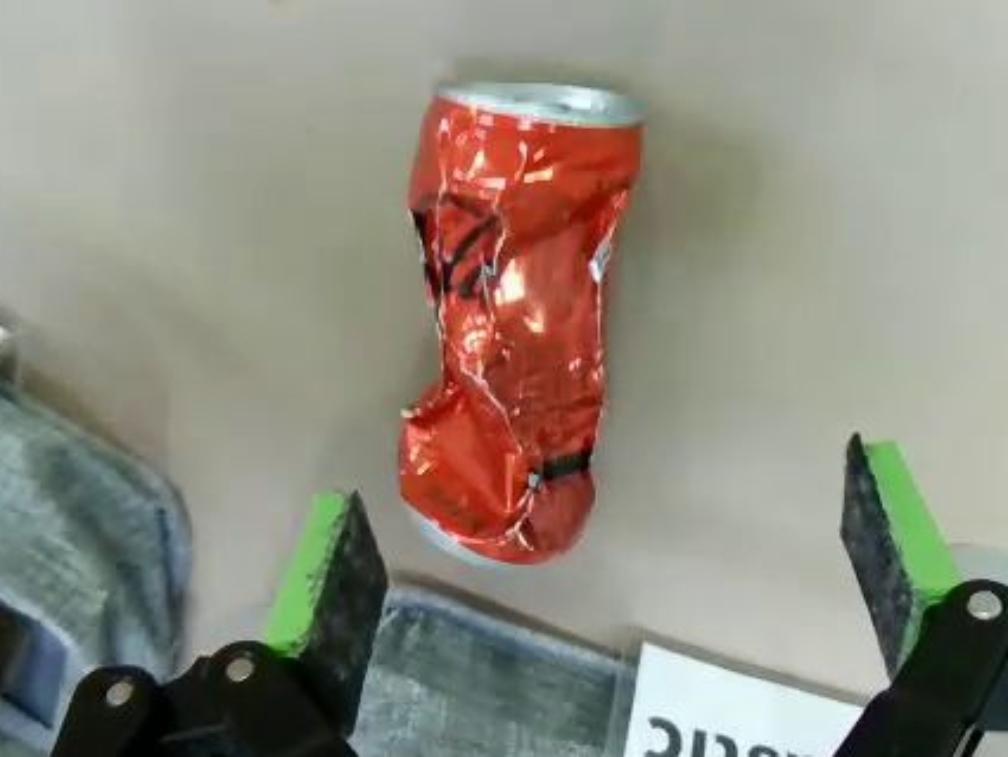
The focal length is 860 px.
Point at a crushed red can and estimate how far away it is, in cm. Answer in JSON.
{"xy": [520, 181], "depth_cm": 18.4}
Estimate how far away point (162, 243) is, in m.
0.242
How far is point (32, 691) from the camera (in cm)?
30.7
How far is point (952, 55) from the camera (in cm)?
21.5
